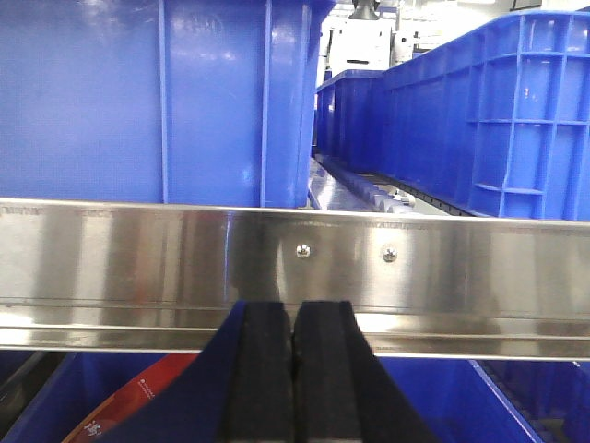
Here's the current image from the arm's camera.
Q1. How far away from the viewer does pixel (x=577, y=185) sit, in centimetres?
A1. 32.6 cm

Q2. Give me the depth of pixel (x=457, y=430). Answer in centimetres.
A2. 86.6 cm

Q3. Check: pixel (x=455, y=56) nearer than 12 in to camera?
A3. No

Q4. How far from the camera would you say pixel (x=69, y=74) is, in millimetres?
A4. 299 mm

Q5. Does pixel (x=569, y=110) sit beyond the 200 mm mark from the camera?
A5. Yes

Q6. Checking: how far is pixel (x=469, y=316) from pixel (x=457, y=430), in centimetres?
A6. 68.8 cm

